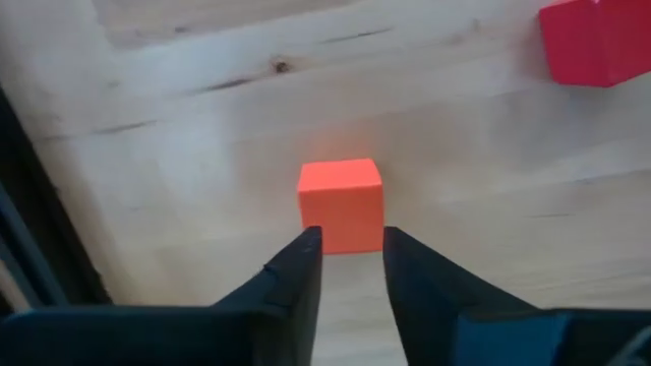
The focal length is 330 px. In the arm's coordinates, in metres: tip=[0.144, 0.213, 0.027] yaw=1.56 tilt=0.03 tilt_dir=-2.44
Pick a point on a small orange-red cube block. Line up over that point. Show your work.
Small orange-red cube block: pixel (340, 184)
Spot straight below the gripper: (356, 232)
Offset right in the picture ≈ -0.006 m
Offset up in the picture ≈ 0.017 m
Picture right, in the arm's axes = (cos(yaw), sin(yaw)) = (cos(1.56), sin(1.56)) = (0.011, 1.000)
Picture up, in the arm's axes = (-sin(yaw), cos(yaw)) = (-1.000, 0.011)
Move = offset right × picture right + offset up × picture up = -0.006 × (0.011, 1.000) + 0.017 × (-1.000, 0.011) = (-0.017, -0.006) m
Goal = tip + move = (0.144, 0.213) + (-0.017, -0.006) = (0.127, 0.207) m
Length of the move = √((-0.017)² + (-0.006)²) = 0.018 m
Lined up to begin with (within 0.02 m)? 0.018 < 0.02, so yes
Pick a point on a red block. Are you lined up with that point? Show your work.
Red block: pixel (595, 29)
Spot straight below the gripper: (356, 232)
Offset right in the picture ≈ 0.071 m
Offset up in the picture ≈ 0.066 m
Picture right, in the arm's axes = (cos(yaw), sin(yaw)) = (cos(1.56), sin(1.56)) = (0.011, 1.000)
Picture up, in the arm's axes = (-sin(yaw), cos(yaw)) = (-1.000, 0.011)
Move = offset right × picture right + offset up × picture up = 0.071 × (0.011, 1.000) + 0.066 × (-1.000, 0.011) = (-0.065, 0.072) m
Goal = tip + move = (0.144, 0.213) + (-0.065, 0.072) = (0.079, 0.285) m
Length of the move = √((-0.065)² + 0.072²) = 0.097 m
Lined up (within 0.02 m)? 0.097 ≥ 0.02, so no
